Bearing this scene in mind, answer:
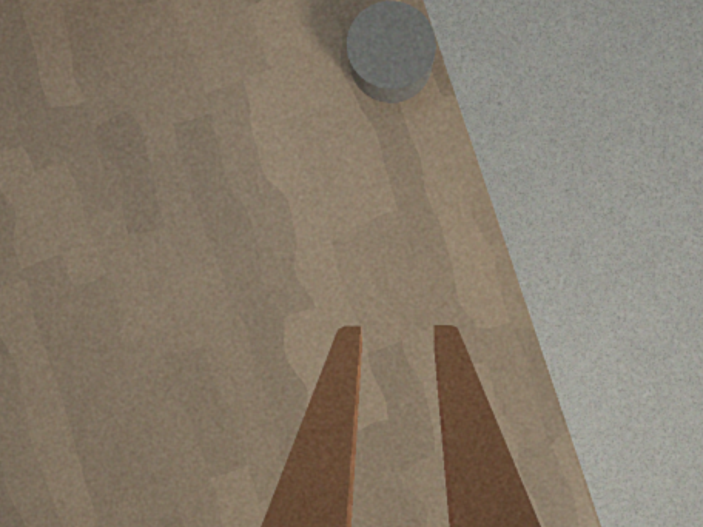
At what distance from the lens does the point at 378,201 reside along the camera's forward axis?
0.929 feet

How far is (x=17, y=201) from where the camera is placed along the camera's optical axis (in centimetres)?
29.4

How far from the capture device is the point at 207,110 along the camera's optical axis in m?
0.29

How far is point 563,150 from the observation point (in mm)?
1144

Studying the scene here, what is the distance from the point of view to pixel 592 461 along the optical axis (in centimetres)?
111.8

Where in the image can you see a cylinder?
(390,51)

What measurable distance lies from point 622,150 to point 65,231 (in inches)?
44.41

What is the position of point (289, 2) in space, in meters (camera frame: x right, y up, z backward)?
(-0.031, 0.134, -0.290)

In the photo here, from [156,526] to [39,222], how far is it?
0.529ft

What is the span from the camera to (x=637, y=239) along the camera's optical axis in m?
1.13

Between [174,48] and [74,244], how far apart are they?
11.1cm

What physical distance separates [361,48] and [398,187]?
6.8 cm

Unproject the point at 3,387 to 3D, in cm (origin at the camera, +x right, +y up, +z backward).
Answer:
(-17.0, -6.1, -29.1)

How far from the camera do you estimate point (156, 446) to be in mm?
286

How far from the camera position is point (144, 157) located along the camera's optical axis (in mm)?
291
